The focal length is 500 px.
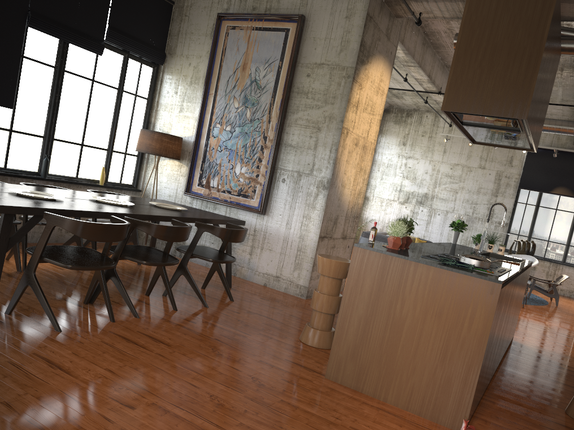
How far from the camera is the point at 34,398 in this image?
10.3ft

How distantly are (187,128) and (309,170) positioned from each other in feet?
8.31

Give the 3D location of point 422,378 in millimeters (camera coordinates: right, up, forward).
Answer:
(1119, -1352, 4084)

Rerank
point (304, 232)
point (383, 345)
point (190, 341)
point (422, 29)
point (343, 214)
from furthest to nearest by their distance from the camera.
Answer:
1. point (422, 29)
2. point (343, 214)
3. point (304, 232)
4. point (190, 341)
5. point (383, 345)

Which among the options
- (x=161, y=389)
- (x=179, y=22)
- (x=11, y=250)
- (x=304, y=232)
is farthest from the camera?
(x=179, y=22)

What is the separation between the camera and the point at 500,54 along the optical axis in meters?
3.99

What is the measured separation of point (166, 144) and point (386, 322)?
533cm

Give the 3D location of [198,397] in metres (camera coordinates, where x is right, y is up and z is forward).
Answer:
(-0.64, -1.33, 3.61)

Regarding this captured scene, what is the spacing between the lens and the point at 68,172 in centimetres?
798

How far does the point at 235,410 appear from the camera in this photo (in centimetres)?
353

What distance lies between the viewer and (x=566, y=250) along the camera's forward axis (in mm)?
15720

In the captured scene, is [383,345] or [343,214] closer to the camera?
[383,345]

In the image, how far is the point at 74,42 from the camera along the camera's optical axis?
296 inches

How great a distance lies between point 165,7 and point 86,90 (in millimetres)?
2170

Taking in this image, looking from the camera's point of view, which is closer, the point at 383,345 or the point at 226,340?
the point at 383,345

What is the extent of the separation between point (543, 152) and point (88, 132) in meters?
13.9

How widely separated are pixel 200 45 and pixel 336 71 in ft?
8.82

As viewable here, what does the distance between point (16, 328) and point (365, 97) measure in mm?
5799

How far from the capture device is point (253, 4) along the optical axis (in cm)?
826

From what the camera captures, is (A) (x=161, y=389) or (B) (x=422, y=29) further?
(B) (x=422, y=29)

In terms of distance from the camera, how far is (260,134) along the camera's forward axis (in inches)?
315

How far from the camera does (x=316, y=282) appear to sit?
7.76m

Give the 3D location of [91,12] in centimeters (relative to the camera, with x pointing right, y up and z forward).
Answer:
(-296, 306, 769)
